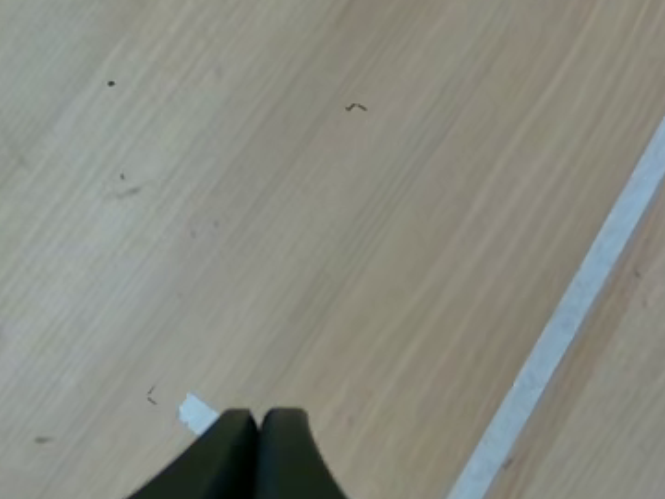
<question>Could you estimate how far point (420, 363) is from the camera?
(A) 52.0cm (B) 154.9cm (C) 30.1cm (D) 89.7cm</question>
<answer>C</answer>
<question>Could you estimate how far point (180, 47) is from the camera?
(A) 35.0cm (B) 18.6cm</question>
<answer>A</answer>
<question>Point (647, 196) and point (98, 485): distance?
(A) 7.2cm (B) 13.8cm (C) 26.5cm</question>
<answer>C</answer>
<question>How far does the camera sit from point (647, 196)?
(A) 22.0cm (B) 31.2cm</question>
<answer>B</answer>
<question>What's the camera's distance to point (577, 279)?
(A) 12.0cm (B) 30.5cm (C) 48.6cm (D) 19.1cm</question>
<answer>B</answer>
